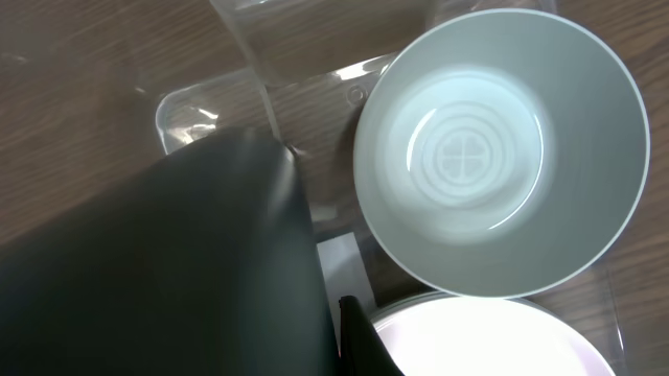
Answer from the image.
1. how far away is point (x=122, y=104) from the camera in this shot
Point (x=122, y=104) sits about 212 millimeters away.
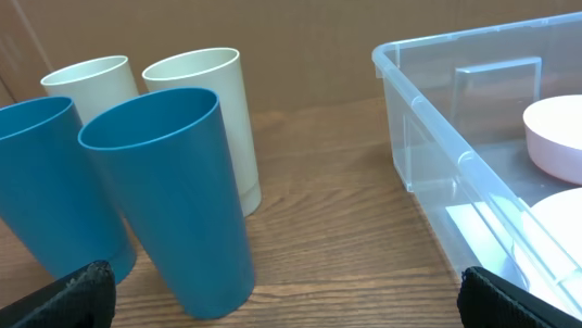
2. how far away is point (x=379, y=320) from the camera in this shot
Point (x=379, y=320) sits about 260 millimeters away.
